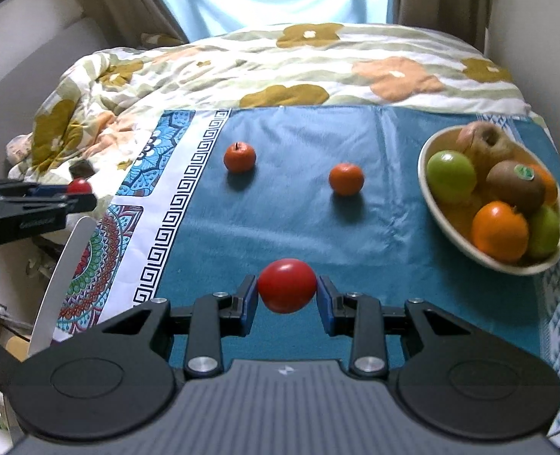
[request] Which is farther from the spot the photo was taken from, the spot at 414,257 or the spot at 430,407?
[reply] Depth comparison of the spot at 414,257 and the spot at 430,407: the farther is the spot at 414,257.
[request] I need to know which is nearer the camera, the spot at 360,96 or the spot at 353,299.
[reply] In the comparison between the spot at 360,96 and the spot at 353,299, the closer to the camera is the spot at 353,299.
[request] Report the point-to-point distance between the spot at 414,257 and the spot at 430,407.
[reply] The straight-line distance between the spot at 414,257 and the spot at 430,407 is 8.9 inches.
[request] Can you tell how far the spot at 466,272 is from the camera?
[reply] In camera coordinates, the spot at 466,272 has a depth of 8.9 inches.
[request] Depth order question: does the spot at 262,148 come after the spot at 107,58 going away from the camera?
[reply] No
